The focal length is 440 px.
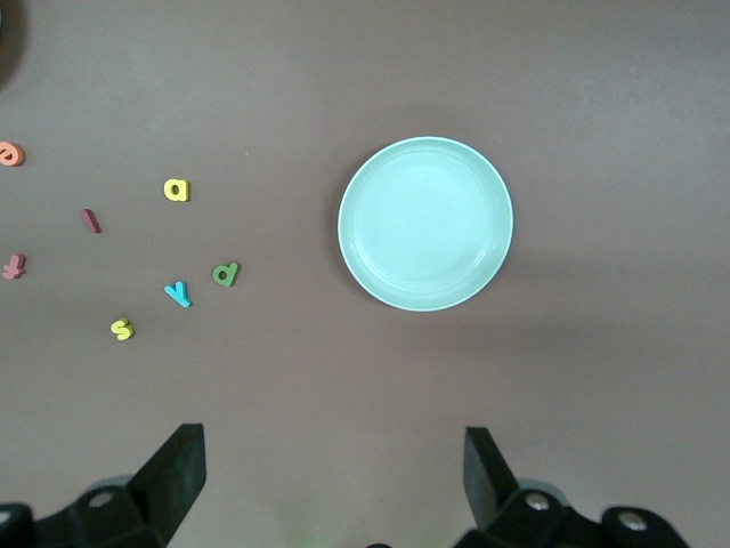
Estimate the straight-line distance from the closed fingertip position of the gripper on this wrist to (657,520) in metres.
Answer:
0.10

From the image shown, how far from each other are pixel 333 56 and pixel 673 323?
1.737 ft

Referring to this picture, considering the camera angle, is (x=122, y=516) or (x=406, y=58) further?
(x=406, y=58)

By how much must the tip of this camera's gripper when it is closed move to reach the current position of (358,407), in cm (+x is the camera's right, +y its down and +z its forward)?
(-0.1, 11.5, 42.5)

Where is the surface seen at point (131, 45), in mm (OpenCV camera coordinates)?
(-255, -249, 471)

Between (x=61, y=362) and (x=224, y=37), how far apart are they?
453 millimetres

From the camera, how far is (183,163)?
503mm

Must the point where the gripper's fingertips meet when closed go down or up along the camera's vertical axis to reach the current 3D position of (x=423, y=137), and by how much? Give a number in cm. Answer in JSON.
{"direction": "up", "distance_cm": 20.8}

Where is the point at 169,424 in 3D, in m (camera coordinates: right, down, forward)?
(-0.269, 0.201, 0.593)

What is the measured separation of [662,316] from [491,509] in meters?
0.56

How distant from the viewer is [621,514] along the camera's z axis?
0.10 metres

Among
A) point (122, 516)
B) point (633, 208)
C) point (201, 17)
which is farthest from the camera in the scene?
point (633, 208)

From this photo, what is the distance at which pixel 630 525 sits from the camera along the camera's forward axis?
94 millimetres

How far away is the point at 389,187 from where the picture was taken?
50.7 centimetres

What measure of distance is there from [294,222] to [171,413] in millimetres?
313

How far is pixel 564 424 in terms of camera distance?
59.7 cm

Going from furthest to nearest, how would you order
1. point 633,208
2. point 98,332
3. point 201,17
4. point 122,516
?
point 98,332
point 633,208
point 201,17
point 122,516

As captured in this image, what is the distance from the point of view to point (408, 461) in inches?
24.08

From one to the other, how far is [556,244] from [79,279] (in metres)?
0.58

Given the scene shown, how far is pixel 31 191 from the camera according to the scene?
50.9 centimetres

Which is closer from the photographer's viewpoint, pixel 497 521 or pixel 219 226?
pixel 497 521

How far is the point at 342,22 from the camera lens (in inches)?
18.41

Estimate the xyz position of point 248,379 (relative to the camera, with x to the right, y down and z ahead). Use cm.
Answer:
(-15.7, 13.6, 57.7)

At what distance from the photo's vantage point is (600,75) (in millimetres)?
484

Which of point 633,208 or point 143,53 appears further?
point 633,208

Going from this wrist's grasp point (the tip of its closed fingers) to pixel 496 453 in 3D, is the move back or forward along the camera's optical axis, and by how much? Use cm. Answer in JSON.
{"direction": "back", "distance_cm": 3.8}

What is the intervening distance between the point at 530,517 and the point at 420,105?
0.46 metres
